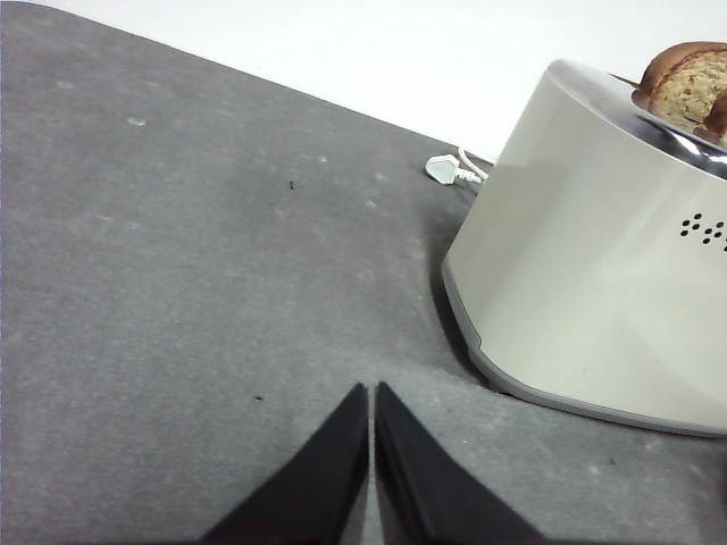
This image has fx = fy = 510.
Operator: Pushing the toaster at (591,274) rightward: does that bring it nearer the image centre? Return JSON.
Robot: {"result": "no"}
Operator: If you were moving the bread at (687,85) instead, would you move it right or left, as the camera sees it, to put it dead centre? Return JSON.
Robot: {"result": "left"}
Operator: Is the toaster at (591,274) neither left of the centre nor in the exact middle of the photo? Return JSON.
Robot: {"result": "yes"}
